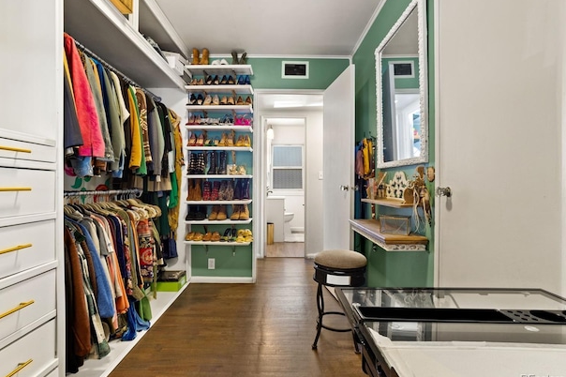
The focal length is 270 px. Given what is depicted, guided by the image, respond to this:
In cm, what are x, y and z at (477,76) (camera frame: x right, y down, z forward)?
(81, -47, 111)

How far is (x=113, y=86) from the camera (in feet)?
5.80

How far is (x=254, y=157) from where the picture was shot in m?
3.05

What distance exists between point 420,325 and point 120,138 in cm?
185

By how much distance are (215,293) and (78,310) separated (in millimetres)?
1476

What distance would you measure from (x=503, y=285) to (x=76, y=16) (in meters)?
2.54

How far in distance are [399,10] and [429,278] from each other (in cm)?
180

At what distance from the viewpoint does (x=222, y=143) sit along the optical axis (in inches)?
114

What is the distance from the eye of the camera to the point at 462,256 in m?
1.20

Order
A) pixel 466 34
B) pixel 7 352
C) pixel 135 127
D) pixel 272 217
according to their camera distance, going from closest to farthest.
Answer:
pixel 7 352 → pixel 466 34 → pixel 135 127 → pixel 272 217

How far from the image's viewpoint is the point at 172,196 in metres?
2.70

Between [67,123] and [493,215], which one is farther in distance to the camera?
[67,123]

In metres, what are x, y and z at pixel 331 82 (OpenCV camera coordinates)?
(0.57, -1.25, 3.12)

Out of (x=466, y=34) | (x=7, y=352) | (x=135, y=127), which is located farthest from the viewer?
(x=135, y=127)

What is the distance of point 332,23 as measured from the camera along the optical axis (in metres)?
2.48

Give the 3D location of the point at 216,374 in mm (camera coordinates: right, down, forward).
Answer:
(-380, 1068, 1532)

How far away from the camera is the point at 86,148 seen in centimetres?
139

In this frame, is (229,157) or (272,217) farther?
(272,217)

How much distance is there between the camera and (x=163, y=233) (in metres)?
2.78

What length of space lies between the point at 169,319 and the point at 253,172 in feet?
5.34

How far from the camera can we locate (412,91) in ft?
5.38

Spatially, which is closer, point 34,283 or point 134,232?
point 34,283

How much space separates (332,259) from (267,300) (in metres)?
1.16
